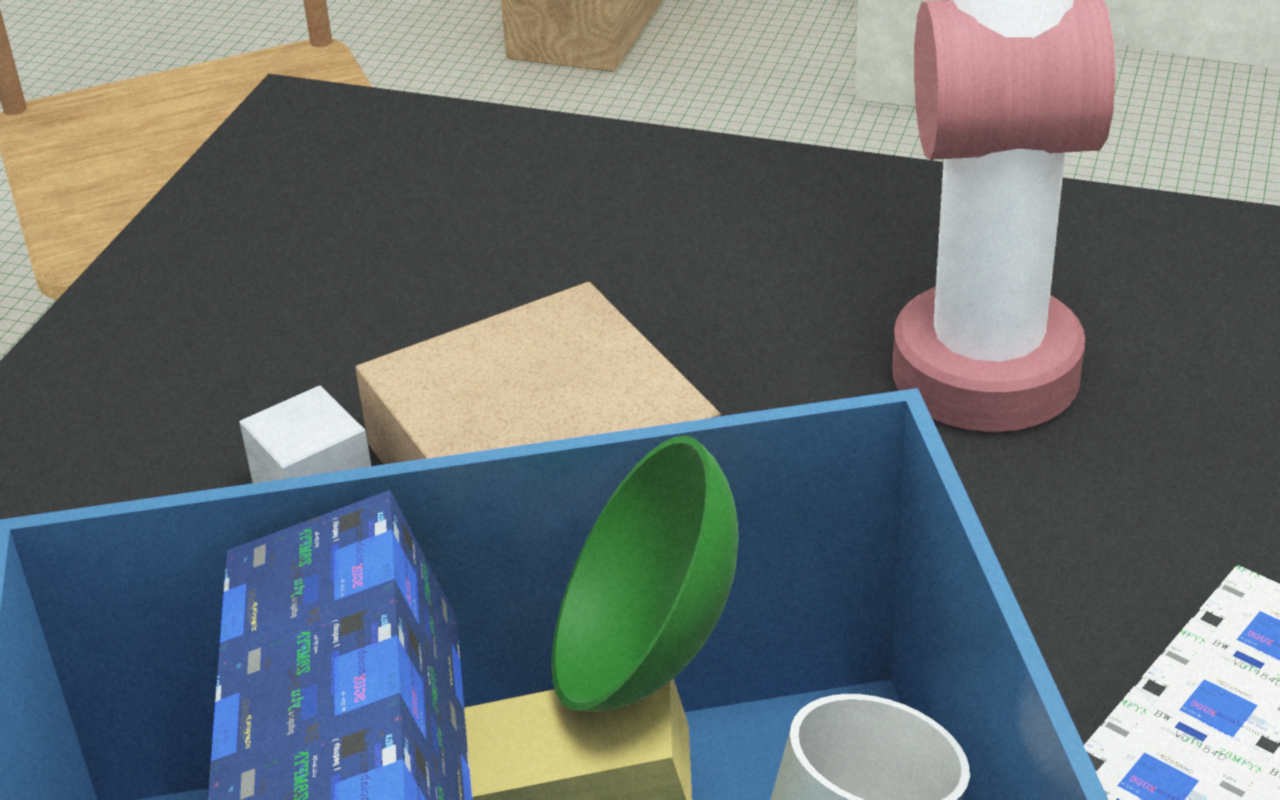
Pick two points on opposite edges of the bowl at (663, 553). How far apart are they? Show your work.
Real size: about 10.4 cm
Edge pixels: (591, 711), (710, 454)
Size in the image = sqrt((710 - 591)^2 + (711 - 454)^2) = 283 px
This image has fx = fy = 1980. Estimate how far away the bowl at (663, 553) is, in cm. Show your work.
Depth = focal length * real size / size in the image = 1980 * 10.4 / 283 = 72.8 cm
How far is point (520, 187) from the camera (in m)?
1.28
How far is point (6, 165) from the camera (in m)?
2.28
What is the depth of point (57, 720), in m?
0.82
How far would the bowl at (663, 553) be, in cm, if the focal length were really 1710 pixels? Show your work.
Depth = focal length * real size / size in the image = 1710 * 10.4 / 283 = 62.8 cm
